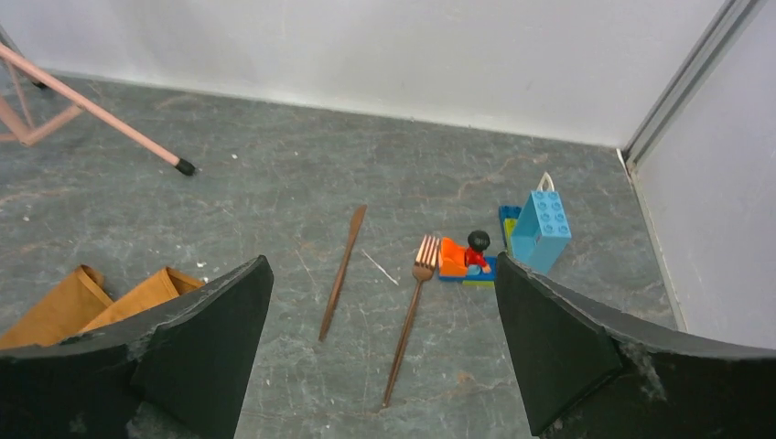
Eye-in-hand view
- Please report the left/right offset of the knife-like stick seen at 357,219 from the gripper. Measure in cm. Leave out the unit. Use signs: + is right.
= -3.9
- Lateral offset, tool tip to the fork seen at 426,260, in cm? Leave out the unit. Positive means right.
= 5.5
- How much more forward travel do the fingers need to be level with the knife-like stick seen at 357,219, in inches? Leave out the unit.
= 10.8
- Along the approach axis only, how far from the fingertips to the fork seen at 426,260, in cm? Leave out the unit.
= 20.8
